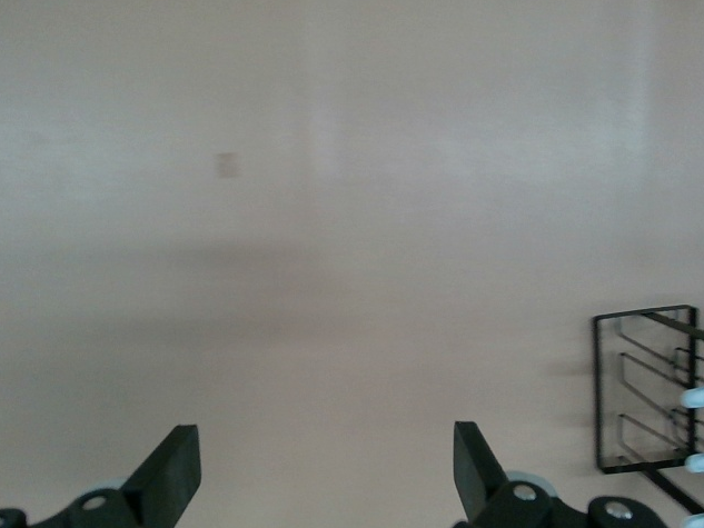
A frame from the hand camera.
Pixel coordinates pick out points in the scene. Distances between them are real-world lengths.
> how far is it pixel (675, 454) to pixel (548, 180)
0.429 m.
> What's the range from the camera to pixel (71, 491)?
0.595 m.
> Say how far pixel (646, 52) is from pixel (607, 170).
0.141 m.
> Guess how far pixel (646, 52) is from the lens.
0.507 m.
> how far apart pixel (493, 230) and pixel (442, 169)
0.101 m.
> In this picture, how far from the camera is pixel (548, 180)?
0.531 m.
